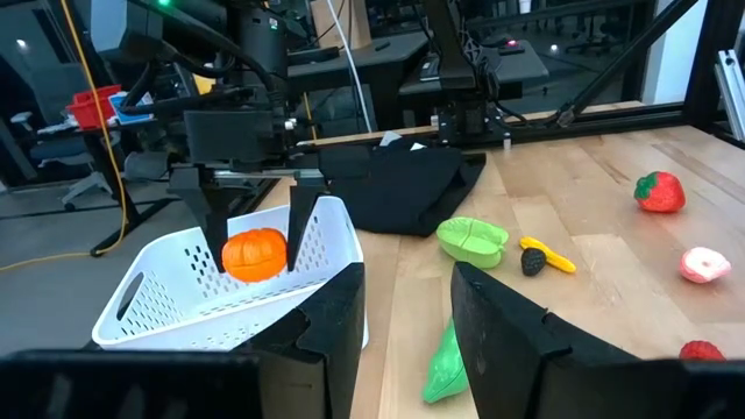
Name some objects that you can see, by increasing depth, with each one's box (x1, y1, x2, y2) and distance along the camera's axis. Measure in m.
1. red strawberry: [679, 341, 725, 361], 0.242 m
2. pink white fruit: [680, 247, 732, 284], 0.309 m
3. black berry: [520, 248, 547, 277], 0.359 m
4. white plastic basket: [92, 197, 363, 350], 0.368 m
5. red strawberry: [634, 171, 686, 213], 0.401 m
6. black cloth: [331, 140, 485, 236], 0.523 m
7. red plastic bin: [66, 85, 121, 130], 2.064 m
8. office chair: [566, 8, 631, 57], 3.303 m
9. office chair: [12, 63, 120, 211], 3.318 m

